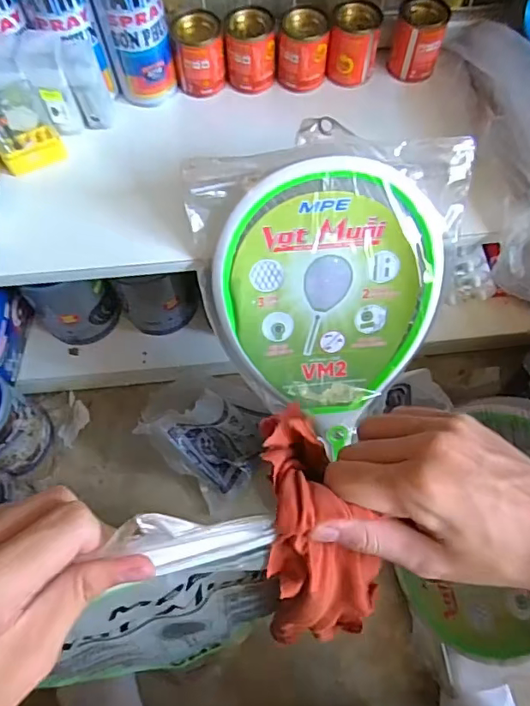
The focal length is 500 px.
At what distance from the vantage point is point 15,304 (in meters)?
0.731

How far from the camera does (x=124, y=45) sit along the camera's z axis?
509 millimetres

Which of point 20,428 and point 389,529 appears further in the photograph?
point 20,428

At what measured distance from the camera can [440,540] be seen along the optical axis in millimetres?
242

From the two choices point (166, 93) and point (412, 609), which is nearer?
point (166, 93)

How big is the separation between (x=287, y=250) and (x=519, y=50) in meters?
0.347

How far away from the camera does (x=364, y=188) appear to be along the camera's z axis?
0.462m

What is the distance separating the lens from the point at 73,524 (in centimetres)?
20.2

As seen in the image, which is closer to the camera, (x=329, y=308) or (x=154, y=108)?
(x=329, y=308)

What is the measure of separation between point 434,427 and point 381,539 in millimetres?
63

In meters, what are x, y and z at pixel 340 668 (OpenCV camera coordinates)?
(0.095, 0.401, 0.641)

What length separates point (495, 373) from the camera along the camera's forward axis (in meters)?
0.697

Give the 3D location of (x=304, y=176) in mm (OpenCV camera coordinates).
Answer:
(36, -162, 457)

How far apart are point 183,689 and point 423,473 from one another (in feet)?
1.802

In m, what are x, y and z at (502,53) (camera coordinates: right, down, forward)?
(0.264, -0.333, 0.552)

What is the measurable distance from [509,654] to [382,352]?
0.365 m

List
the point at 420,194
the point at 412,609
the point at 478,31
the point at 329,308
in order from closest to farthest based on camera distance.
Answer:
the point at 420,194 < the point at 329,308 < the point at 478,31 < the point at 412,609

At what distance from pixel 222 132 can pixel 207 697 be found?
0.689m

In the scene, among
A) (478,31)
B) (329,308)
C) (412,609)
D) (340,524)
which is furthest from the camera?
(412,609)

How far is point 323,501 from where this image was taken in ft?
0.797

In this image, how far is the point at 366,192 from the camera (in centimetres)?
46.4

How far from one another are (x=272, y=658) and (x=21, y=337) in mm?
579

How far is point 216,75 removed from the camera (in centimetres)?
56.4
